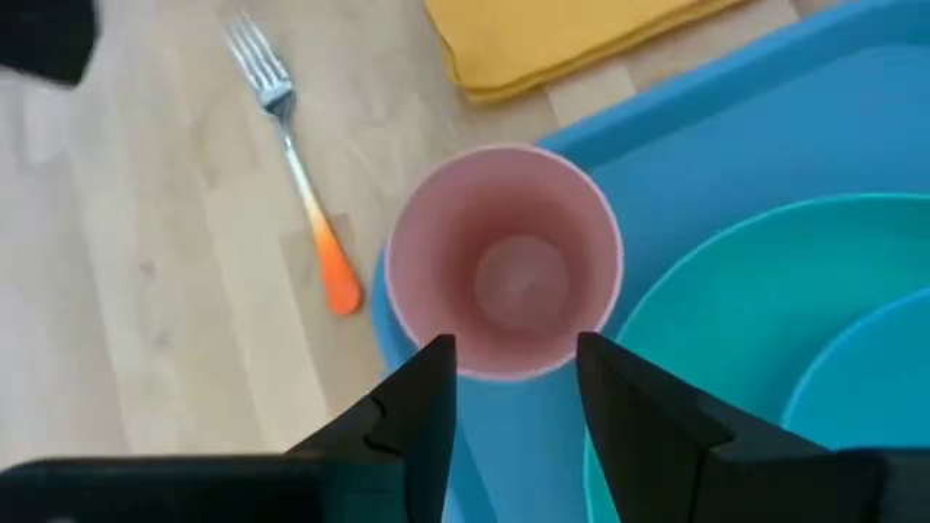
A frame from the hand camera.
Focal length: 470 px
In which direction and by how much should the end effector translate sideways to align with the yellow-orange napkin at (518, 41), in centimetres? Looks like 1.6 centimetres right.
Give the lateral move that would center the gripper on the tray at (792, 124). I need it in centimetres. Estimate: 15.7 centimetres right.
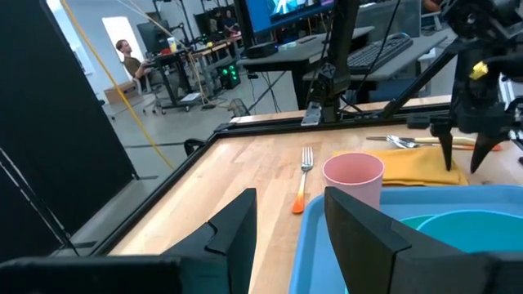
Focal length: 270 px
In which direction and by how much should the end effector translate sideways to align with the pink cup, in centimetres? Looks like 12.6 centimetres right.
